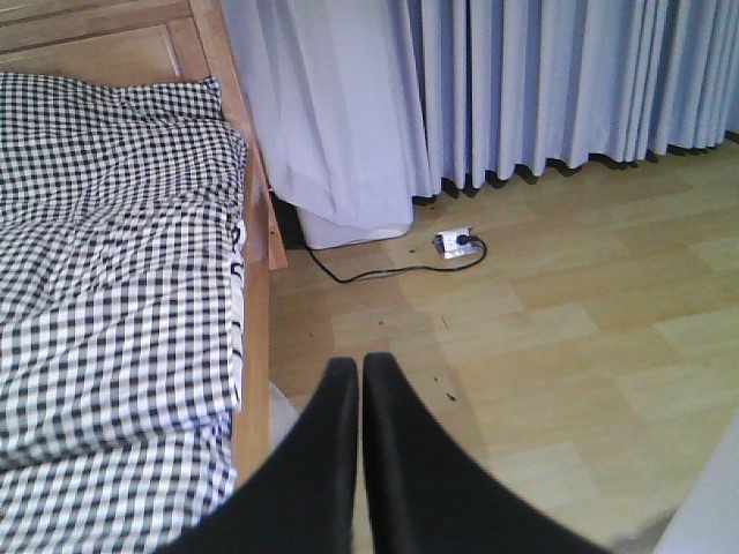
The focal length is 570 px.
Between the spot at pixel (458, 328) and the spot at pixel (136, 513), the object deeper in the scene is the spot at pixel (458, 328).
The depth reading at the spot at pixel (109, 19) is 1.33 m.
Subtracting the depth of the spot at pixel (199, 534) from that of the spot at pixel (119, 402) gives 0.60 m.
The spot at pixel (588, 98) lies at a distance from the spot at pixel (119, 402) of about 1.67 m.
